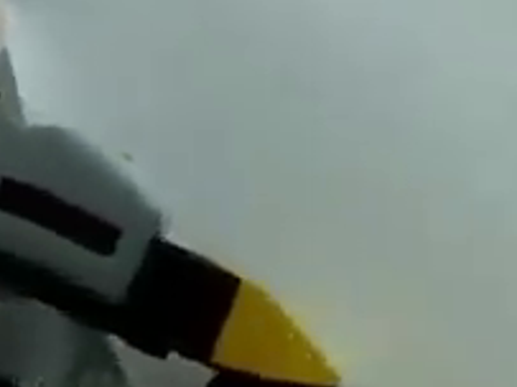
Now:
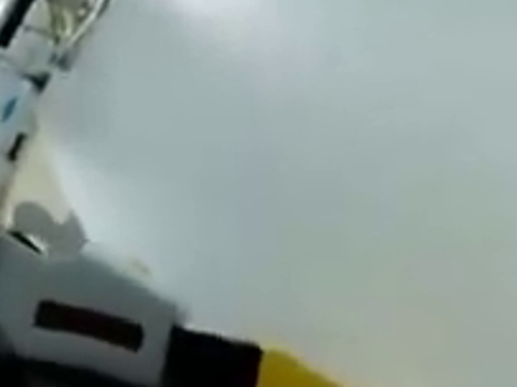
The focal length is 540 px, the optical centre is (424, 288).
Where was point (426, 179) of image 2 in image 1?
[414, 134]
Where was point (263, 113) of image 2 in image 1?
[251, 17]
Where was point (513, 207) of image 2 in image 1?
[496, 187]
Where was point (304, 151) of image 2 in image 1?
[288, 68]
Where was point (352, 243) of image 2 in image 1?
[322, 176]
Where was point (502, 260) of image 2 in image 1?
[475, 235]
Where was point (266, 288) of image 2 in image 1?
[217, 199]
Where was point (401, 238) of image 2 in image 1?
[375, 184]
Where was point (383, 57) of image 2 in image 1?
out of view
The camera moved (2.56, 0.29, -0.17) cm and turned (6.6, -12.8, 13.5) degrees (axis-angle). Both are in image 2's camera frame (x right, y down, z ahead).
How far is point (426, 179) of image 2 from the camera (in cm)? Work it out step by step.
Match in image 1: (414, 134)
Lens distortion: too large to triangulate
Depth ≈ 17.9 cm
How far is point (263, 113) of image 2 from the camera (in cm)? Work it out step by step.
Match in image 1: (251, 17)
Lens distortion: too large to triangulate
Depth ≈ 24.2 cm
